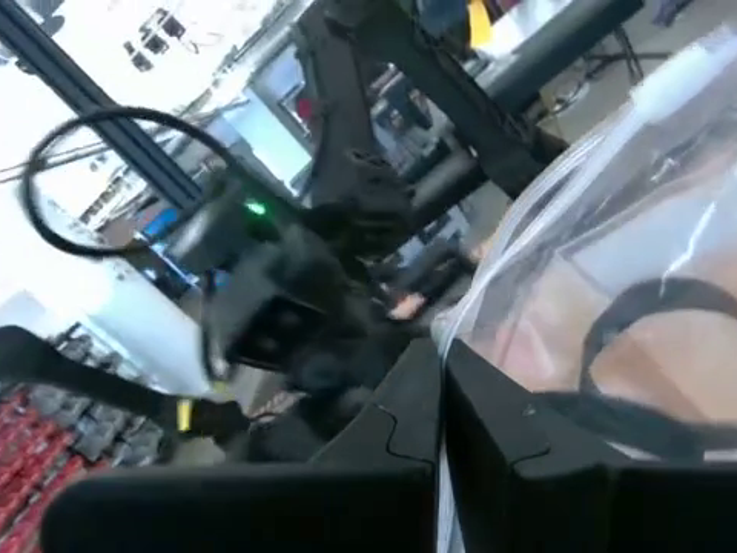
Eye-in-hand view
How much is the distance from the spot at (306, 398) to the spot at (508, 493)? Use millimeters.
222 mm

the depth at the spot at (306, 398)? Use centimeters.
27.4 cm

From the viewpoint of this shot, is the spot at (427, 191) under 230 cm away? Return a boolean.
true

